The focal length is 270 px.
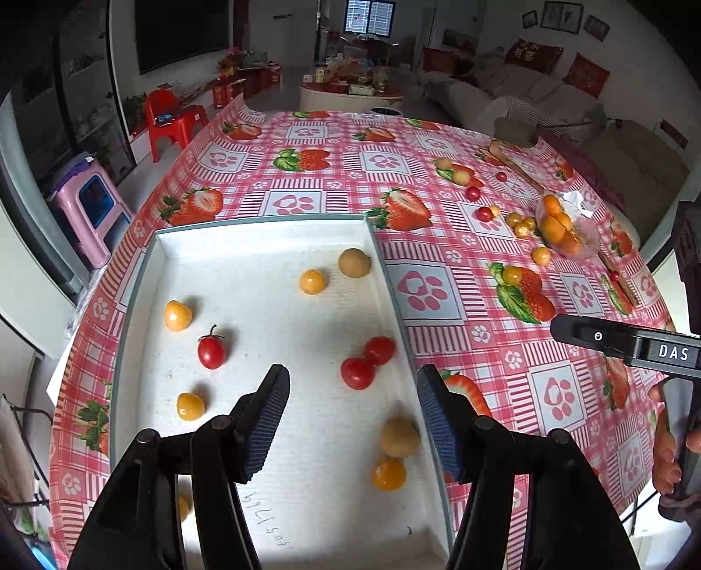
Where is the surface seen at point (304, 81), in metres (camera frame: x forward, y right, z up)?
(1.487, -0.356, 1.600)

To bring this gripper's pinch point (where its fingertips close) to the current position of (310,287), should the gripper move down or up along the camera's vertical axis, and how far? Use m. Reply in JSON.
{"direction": "up", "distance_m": 0.045}

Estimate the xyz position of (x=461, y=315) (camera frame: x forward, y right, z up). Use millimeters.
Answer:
(234, 99, -15)

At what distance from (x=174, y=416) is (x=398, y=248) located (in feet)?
0.831

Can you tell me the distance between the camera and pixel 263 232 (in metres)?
0.234

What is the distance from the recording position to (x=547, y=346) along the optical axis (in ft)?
0.734

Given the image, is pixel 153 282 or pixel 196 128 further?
pixel 196 128

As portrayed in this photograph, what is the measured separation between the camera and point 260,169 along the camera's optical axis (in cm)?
34.2

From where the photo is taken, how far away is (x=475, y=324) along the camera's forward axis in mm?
230

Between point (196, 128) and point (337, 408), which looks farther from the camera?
point (196, 128)

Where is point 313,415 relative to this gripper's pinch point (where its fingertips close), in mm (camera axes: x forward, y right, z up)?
(39, -26, -43)

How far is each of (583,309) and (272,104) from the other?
3014 mm

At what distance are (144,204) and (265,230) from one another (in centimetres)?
14.2

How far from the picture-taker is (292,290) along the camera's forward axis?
0.224 meters

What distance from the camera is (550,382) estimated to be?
0.657 feet

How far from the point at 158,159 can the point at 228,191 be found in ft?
6.115

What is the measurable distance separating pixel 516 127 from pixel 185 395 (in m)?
1.630

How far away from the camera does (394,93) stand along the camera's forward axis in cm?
145.1

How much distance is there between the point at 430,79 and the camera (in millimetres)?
2372

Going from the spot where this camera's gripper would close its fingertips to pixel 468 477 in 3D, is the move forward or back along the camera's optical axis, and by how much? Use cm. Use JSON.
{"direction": "back", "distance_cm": 7.1}

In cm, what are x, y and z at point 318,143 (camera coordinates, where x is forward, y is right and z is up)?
(40.5, -6.0, 26.8)

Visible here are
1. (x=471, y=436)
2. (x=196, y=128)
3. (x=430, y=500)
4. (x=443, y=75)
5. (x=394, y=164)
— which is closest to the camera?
(x=471, y=436)

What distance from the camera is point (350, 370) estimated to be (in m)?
0.175

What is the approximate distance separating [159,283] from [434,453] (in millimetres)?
265

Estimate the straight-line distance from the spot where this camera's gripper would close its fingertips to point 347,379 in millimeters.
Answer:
47

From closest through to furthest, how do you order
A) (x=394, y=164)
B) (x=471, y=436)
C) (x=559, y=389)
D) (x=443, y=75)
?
(x=471, y=436) < (x=559, y=389) < (x=394, y=164) < (x=443, y=75)

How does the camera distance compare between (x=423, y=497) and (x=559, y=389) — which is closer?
(x=423, y=497)
